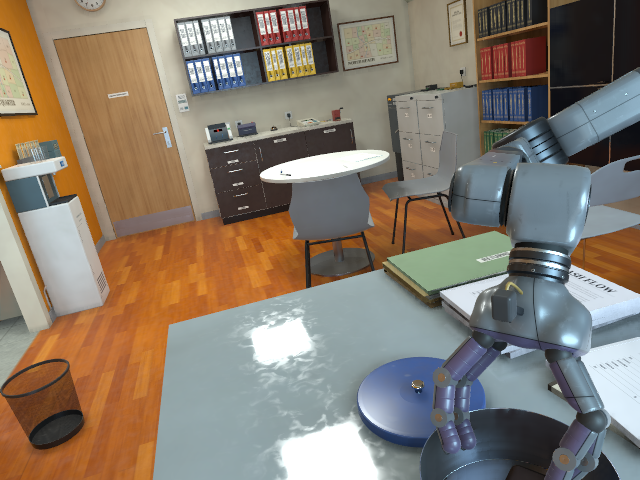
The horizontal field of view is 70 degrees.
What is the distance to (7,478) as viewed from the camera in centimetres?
179.8

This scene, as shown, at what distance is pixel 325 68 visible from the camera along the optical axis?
17.350ft

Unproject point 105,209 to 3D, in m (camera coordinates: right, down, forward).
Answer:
(-2.366, -0.336, 5.072)

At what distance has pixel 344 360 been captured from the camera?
34.58 inches

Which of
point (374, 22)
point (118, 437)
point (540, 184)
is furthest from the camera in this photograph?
point (374, 22)

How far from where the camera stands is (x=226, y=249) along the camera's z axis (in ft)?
13.62

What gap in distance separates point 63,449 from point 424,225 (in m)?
2.94

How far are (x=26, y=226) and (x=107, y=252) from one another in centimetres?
167.7

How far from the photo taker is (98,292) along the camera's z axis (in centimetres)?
330.3

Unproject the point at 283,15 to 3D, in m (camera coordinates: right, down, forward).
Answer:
(-0.377, -2.316, 4.743)

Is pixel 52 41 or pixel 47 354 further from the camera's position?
pixel 52 41

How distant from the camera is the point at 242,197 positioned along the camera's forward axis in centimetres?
488.6

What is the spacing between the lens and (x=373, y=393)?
0.75 m

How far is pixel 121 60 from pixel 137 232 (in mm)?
1831

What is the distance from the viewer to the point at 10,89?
3.44 metres

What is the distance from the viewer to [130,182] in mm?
5067

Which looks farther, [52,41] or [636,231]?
[52,41]

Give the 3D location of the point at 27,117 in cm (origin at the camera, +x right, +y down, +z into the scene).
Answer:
(-235.0, -98.4, 369.4)

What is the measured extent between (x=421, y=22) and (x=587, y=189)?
17.514 feet

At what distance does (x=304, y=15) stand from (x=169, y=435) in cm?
484.8

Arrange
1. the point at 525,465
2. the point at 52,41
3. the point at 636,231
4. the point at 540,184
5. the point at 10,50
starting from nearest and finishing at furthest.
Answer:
the point at 540,184 < the point at 525,465 < the point at 636,231 < the point at 10,50 < the point at 52,41

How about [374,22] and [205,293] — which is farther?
[374,22]

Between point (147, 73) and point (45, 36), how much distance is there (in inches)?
38.14
